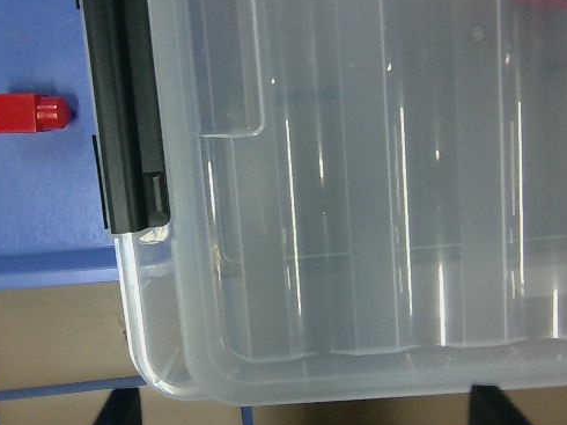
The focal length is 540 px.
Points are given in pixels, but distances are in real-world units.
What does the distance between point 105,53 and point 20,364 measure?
34.2 centimetres

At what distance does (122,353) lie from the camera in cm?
48.9

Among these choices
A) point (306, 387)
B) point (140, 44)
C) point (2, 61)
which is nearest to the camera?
point (140, 44)

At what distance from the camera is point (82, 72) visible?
443mm

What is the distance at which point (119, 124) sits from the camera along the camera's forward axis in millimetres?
282

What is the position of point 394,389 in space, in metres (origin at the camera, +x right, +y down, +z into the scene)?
(0.061, 0.098, 0.300)

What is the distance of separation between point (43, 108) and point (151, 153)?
0.612 feet

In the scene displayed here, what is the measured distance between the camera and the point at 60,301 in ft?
1.569

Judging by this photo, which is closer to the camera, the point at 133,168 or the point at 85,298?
the point at 133,168

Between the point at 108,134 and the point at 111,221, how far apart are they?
0.047m

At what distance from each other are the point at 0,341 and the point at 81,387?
8.5 cm

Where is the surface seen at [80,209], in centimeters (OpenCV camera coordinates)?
(-17.7, -0.3, 46.3)

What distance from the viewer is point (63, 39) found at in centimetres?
43.8

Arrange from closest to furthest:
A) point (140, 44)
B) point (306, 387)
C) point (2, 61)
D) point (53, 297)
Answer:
point (140, 44), point (306, 387), point (2, 61), point (53, 297)

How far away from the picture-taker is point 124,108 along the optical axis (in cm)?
28.2

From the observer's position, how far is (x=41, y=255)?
467mm

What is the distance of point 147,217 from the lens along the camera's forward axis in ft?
0.966

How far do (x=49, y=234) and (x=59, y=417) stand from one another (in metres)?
0.175

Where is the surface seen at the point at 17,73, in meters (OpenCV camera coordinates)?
(-0.224, -0.117, 0.442)

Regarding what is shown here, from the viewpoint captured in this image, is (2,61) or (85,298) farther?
(85,298)

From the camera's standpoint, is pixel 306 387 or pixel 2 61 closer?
pixel 306 387

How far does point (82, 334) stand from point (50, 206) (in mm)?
120

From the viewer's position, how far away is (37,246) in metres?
0.467
